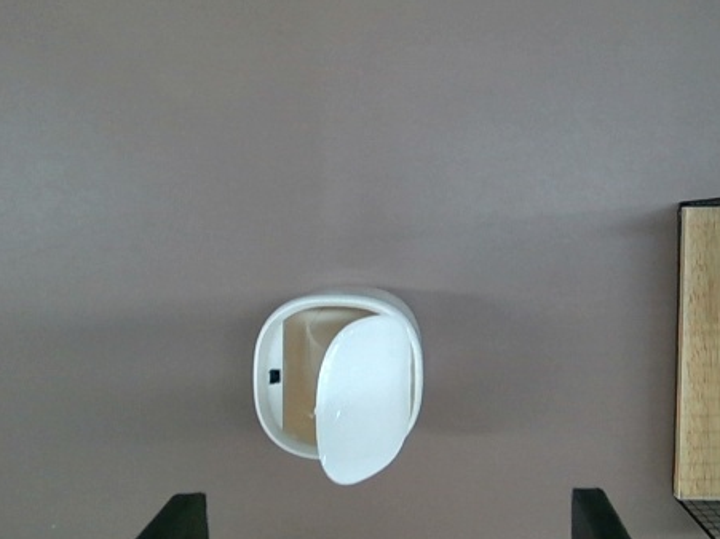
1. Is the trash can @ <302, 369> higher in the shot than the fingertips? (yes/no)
Yes
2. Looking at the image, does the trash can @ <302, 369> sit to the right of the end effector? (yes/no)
No
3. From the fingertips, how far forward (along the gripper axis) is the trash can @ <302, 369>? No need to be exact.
~0.32 metres
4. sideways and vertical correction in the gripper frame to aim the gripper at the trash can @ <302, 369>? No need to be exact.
Left 0.10 metres, down 0.06 metres
